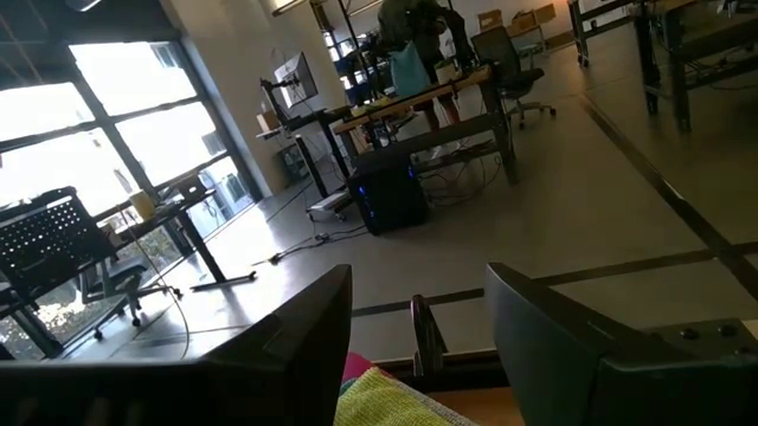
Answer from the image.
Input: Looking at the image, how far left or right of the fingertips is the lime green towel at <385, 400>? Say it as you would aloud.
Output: One centimetre left
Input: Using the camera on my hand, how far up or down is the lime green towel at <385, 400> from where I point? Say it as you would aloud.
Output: Ten centimetres down
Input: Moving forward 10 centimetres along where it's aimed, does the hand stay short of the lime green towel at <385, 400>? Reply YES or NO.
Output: NO
